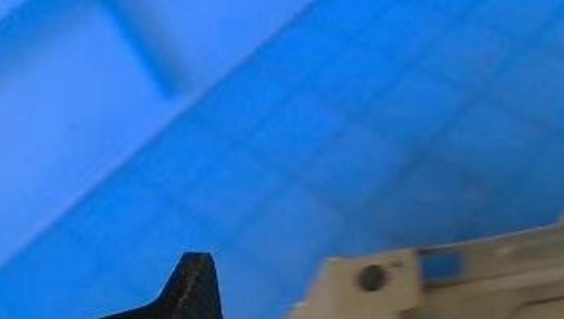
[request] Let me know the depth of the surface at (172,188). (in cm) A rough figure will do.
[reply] 25
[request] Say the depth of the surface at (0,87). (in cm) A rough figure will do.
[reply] 23
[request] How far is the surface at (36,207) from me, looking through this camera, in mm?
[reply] 249
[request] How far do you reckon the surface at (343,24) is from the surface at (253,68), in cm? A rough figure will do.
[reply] 4
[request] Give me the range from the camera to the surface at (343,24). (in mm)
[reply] 271
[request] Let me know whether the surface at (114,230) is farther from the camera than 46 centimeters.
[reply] nope
